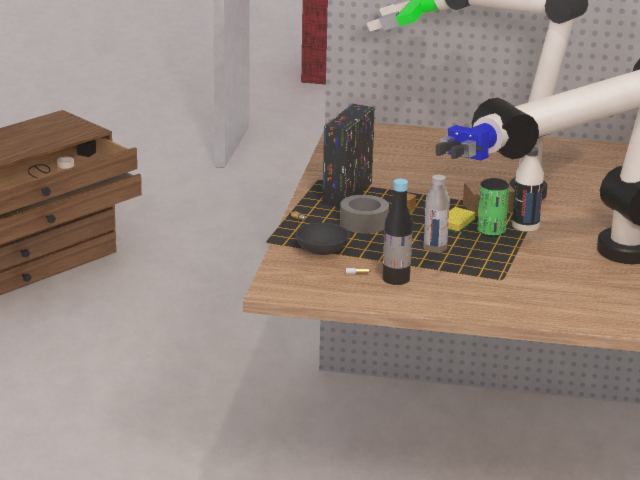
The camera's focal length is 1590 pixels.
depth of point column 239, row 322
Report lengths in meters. About 4.93 meters
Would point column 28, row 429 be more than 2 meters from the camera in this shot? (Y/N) Y
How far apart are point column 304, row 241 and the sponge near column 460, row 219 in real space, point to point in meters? About 0.40 meters
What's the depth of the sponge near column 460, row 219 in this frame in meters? About 3.69 meters
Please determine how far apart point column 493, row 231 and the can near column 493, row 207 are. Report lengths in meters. About 0.06 meters
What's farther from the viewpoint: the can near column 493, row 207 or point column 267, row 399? Point column 267, row 399
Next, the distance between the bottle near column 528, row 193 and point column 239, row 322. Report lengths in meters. About 1.51 meters
